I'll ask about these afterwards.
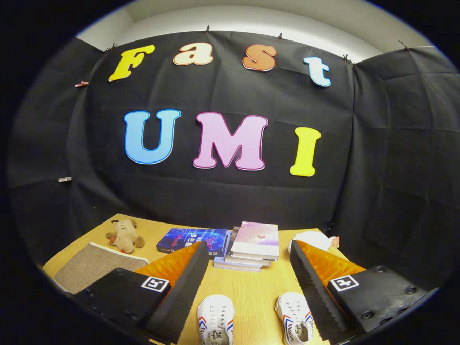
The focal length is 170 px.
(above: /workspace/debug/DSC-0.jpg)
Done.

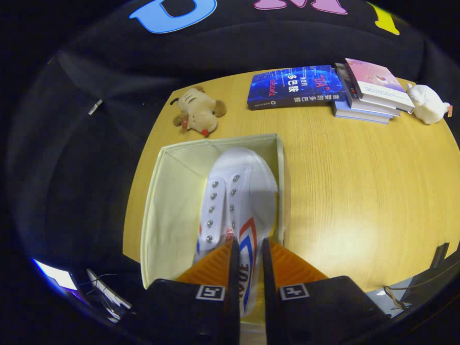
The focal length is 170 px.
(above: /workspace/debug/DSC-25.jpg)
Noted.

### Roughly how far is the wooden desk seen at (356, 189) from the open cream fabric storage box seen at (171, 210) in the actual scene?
Approx. 36.6cm

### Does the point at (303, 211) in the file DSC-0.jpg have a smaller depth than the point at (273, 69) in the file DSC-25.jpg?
No

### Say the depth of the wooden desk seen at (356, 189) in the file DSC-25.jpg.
Approx. 27.5cm

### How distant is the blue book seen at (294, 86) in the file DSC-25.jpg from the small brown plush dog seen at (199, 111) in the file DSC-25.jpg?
Approx. 28.1cm

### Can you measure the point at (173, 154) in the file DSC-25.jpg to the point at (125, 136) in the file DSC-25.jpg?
Approx. 77.3cm

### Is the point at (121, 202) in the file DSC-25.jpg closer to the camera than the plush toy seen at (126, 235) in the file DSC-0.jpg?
No

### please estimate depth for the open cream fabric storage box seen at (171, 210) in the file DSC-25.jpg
Approx. 28.3cm

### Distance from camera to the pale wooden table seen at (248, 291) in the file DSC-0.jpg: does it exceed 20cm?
Yes

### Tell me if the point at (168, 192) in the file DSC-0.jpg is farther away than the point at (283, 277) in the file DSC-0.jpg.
Yes

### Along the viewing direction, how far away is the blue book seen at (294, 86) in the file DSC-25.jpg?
Approx. 37.6cm

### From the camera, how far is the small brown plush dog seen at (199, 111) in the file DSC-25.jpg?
Approx. 46.2cm

